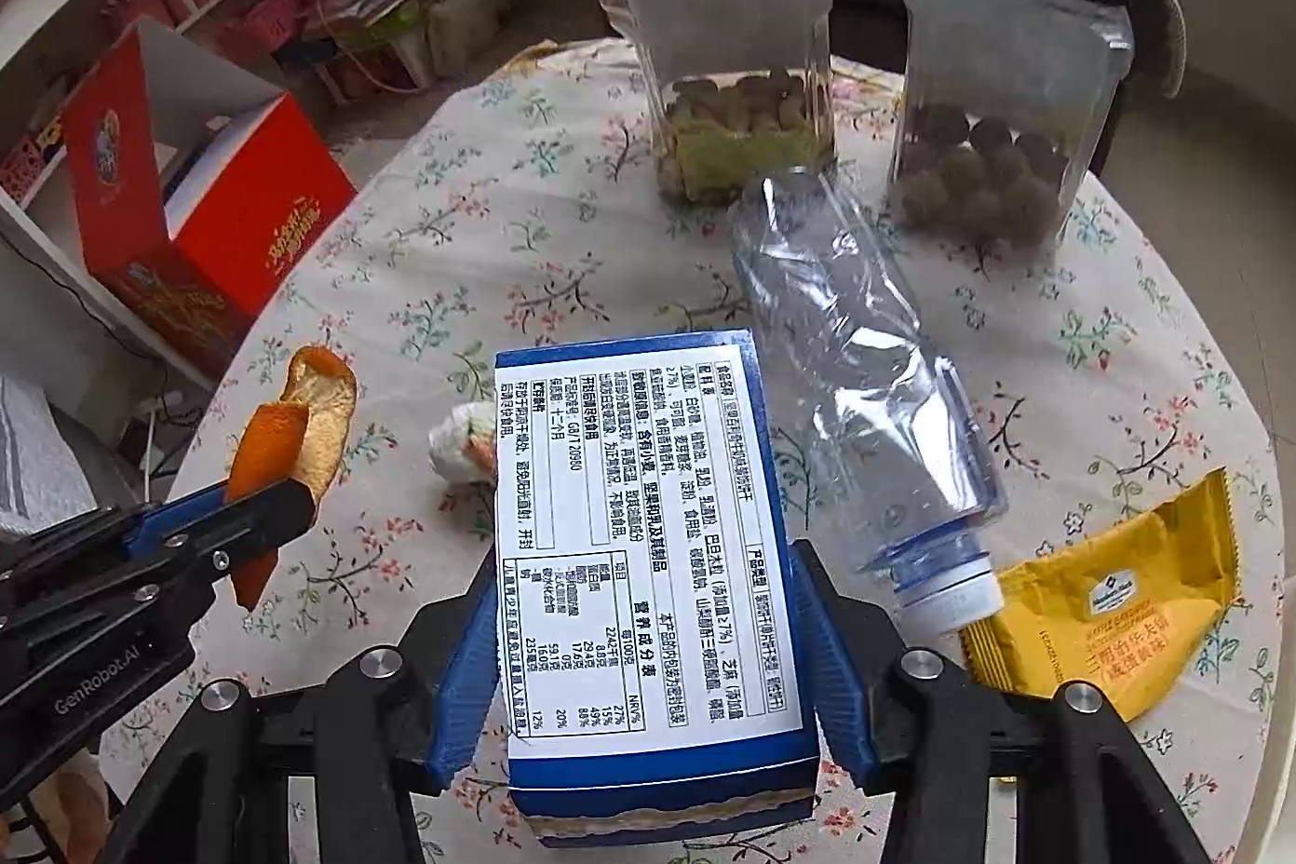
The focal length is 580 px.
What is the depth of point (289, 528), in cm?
14.3
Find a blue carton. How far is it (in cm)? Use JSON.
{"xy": [657, 701], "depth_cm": 9.2}
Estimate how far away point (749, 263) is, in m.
0.204
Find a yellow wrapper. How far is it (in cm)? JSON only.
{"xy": [1118, 609], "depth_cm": 15.0}
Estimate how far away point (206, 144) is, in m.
0.529
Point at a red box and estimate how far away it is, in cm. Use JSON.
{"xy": [197, 260], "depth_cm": 45.3}
